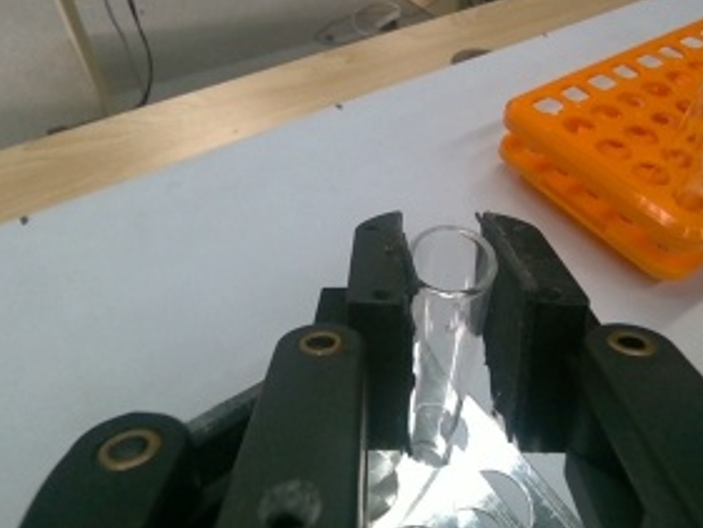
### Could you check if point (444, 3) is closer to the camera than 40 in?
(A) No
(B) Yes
A

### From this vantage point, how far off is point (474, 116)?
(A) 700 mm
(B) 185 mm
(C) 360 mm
C

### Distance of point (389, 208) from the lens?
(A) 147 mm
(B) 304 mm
B

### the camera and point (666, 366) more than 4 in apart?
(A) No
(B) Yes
A

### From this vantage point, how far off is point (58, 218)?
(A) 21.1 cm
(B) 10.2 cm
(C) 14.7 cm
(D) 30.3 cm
D

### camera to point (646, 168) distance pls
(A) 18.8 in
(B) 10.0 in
B

